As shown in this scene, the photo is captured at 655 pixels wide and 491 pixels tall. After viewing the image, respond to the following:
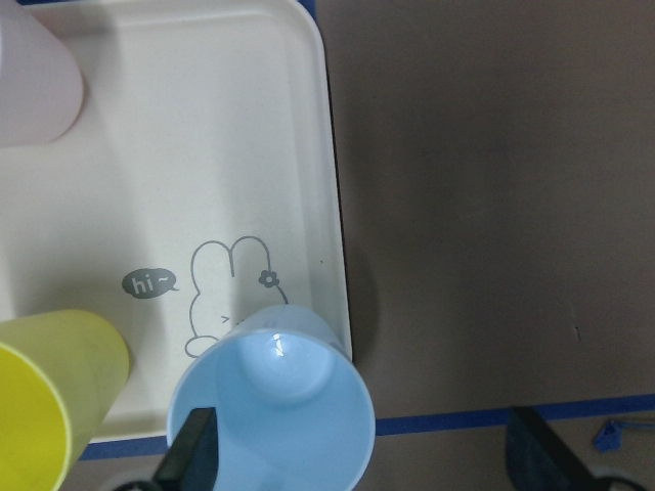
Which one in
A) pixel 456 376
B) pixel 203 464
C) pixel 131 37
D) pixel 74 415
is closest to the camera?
pixel 203 464

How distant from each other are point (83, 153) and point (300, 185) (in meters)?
0.112

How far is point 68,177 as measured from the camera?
0.800 ft

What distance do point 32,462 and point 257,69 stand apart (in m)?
0.212

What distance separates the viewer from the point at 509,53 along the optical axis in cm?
24.5

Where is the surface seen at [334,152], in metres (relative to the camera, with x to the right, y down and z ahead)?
(0.002, -0.050, 0.250)

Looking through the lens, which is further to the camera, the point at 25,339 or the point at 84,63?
the point at 84,63

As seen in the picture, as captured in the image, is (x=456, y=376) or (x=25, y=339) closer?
(x=25, y=339)

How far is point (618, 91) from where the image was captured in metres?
0.250

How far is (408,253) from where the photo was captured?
25.6cm

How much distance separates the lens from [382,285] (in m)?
0.258

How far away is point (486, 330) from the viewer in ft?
0.862

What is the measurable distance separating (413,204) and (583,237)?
0.095 metres

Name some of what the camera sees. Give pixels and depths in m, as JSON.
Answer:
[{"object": "pale blue cup", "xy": [271, 409], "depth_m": 0.248}]

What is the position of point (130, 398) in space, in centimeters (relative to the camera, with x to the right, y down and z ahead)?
(-10.9, 8.2, 25.9)

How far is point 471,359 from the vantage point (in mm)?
264

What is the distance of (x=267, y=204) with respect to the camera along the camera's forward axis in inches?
9.80

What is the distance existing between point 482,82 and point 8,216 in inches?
10.04
